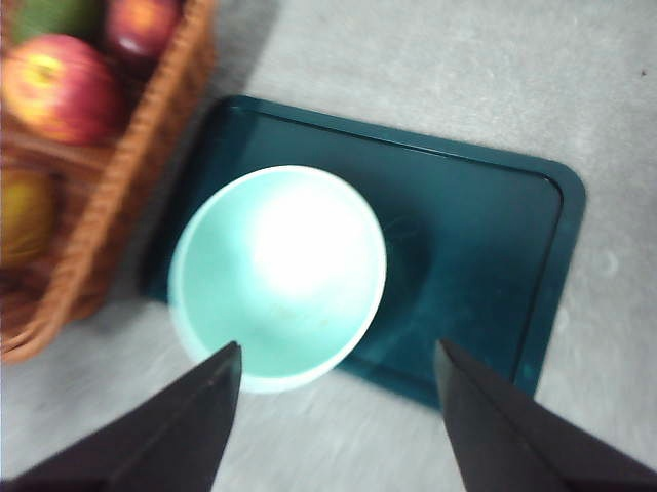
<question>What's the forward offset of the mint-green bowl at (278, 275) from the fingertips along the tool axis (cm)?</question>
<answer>Roughly 17.4 centimeters.</answer>
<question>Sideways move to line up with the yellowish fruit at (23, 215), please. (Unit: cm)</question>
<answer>Around 20.9 centimeters to the left.</answer>
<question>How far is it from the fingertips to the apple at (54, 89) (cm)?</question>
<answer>28.6 centimeters.</answer>
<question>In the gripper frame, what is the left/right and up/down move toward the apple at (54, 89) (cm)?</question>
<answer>In the tool frame, pointing the fingers straight at the apple at (54, 89) calls for a shift of 18.3 centimeters to the left and 5.7 centimeters up.</answer>
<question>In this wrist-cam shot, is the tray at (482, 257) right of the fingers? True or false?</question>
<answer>true</answer>
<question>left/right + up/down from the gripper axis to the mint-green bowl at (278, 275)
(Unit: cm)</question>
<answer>The gripper should go 3.9 centimeters to the left and 5.8 centimeters down.</answer>
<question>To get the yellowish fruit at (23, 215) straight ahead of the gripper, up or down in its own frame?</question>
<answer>In the end effector's frame, the vertical direction toward the yellowish fruit at (23, 215) is down.</answer>
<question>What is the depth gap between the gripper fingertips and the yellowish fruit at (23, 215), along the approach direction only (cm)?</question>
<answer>That'd be 19.1 centimeters.</answer>
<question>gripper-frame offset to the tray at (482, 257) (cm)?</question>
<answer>In the gripper's own frame, the offset from the fingertips to the tray at (482, 257) is 8.8 centimeters to the right, 3.7 centimeters down and 15.5 centimeters forward.</answer>
